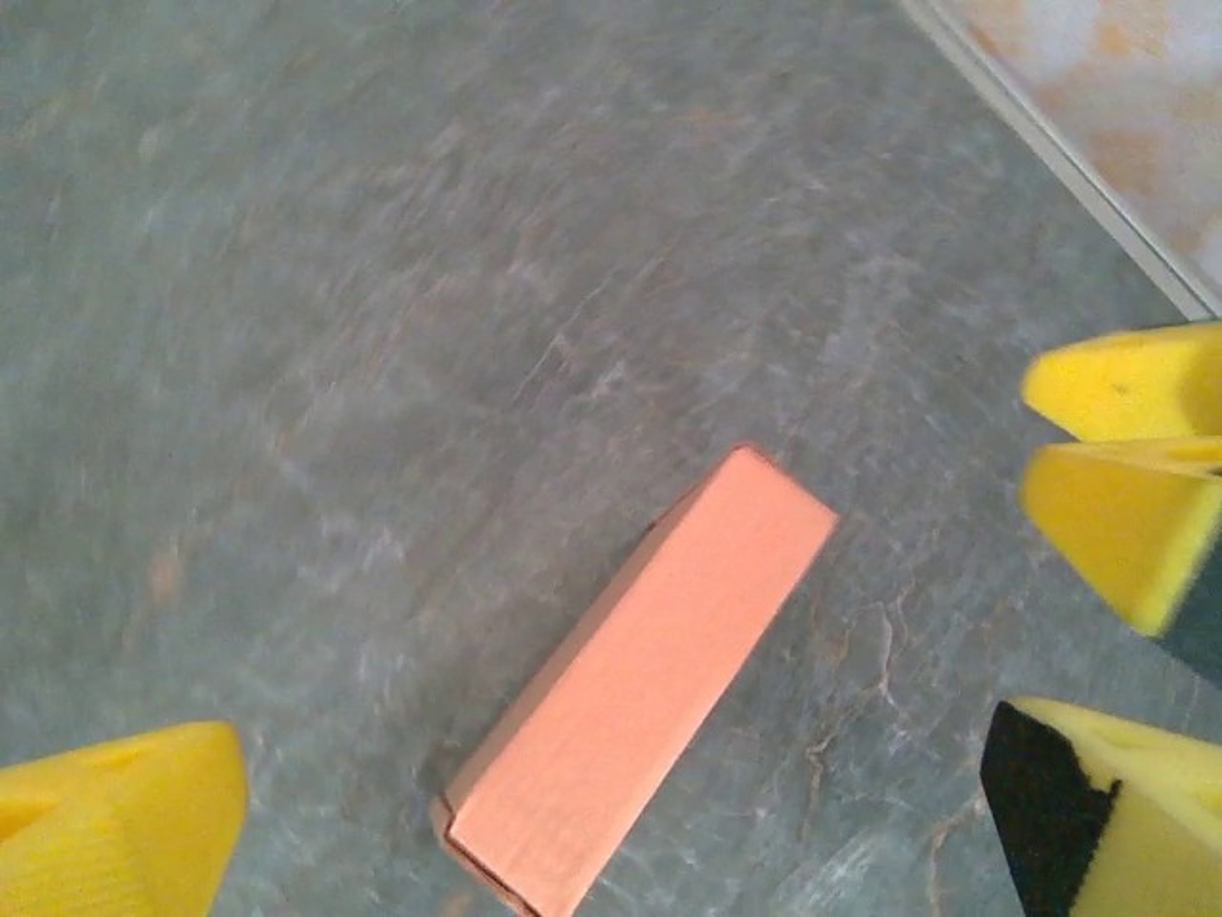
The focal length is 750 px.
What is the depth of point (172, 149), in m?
0.354
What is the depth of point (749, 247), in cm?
41.2
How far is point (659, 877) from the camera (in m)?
0.294
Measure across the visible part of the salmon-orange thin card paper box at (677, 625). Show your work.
Physical size ≈ 14.9 cm
Endpoints: (487, 881), (789, 477)
Size in the image = √((789 − 487)² + (881 − 477)²) = 504 px
